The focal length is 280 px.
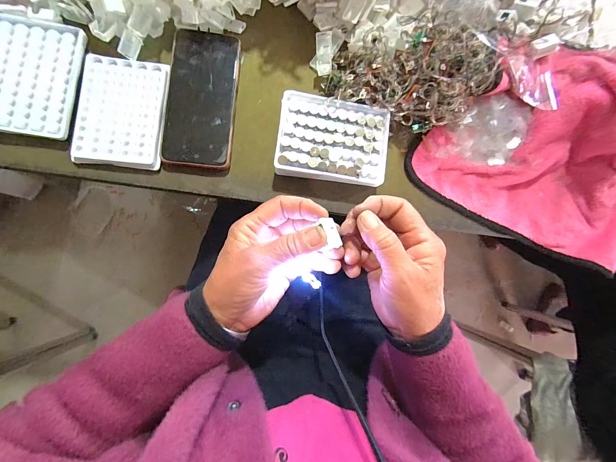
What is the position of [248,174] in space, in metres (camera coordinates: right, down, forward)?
(-0.072, -0.069, 0.337)

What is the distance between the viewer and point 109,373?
0.227 metres

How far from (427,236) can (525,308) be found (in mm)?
1236

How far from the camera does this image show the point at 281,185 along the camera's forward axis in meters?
0.340

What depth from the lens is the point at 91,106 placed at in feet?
1.015

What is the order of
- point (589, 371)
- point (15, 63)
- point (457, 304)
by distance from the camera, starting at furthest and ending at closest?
point (457, 304) > point (589, 371) > point (15, 63)

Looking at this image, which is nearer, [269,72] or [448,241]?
[269,72]

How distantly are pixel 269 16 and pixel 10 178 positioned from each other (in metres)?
1.022

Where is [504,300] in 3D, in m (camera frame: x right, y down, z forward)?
(0.817, 0.289, 1.157)

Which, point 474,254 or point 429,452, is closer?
point 429,452

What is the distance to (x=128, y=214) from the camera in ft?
3.261

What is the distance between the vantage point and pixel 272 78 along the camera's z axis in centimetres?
35.1

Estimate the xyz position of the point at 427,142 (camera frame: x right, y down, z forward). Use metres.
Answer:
(0.156, -0.115, 0.363)

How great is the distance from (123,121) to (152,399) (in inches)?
11.28

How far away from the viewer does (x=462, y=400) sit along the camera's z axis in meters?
0.246

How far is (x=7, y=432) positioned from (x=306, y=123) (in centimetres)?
37.3

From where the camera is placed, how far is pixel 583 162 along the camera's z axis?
1.194ft

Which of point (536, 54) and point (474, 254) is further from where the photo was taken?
point (474, 254)

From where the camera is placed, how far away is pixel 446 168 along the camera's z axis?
1.193ft

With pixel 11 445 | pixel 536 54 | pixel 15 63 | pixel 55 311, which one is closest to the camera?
pixel 11 445

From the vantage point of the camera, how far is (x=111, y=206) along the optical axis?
980 mm

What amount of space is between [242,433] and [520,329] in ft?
4.382

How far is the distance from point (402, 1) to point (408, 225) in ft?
0.943
